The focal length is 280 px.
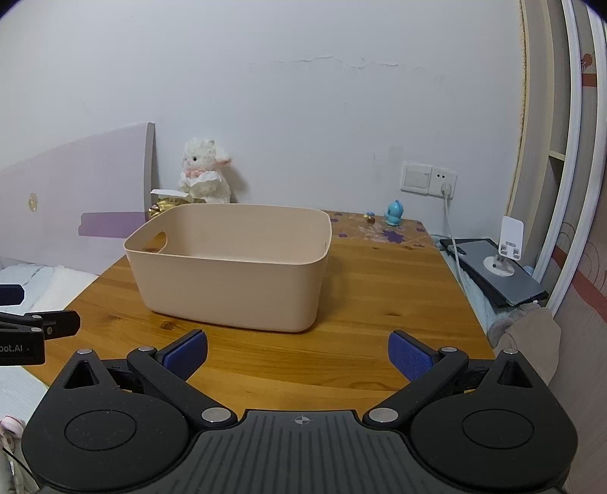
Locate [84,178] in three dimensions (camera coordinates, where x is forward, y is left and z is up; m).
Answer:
(0.793, 0.819, 0.328)

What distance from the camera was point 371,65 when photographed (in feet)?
2.045

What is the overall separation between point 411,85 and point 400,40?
0.469ft

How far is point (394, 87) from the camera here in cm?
64.6

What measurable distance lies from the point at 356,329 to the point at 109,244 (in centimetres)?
93.0

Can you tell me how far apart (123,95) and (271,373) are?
100.7 cm

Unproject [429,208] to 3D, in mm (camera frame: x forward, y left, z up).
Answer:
(807, -392, 180)

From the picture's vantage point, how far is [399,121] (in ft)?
2.277

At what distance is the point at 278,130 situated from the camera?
0.749 metres

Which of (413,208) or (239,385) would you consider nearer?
(239,385)

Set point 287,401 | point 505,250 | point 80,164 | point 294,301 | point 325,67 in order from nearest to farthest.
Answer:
point 287,401 < point 294,301 < point 505,250 < point 325,67 < point 80,164

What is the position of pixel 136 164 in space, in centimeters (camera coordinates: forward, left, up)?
(76.1, 53.9, 32.9)

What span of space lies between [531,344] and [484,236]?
47.7 cm

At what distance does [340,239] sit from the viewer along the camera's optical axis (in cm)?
67.2

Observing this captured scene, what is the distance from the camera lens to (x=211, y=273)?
1.084ft

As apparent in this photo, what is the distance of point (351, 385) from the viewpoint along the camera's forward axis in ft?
1.027

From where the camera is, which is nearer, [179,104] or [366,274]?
[366,274]

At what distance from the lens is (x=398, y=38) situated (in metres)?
0.567

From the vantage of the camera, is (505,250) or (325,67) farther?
(325,67)

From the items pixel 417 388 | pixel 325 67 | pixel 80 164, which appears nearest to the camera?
pixel 417 388

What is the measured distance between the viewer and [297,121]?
28.75 inches

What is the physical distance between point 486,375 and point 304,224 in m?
0.448

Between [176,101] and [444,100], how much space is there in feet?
2.651
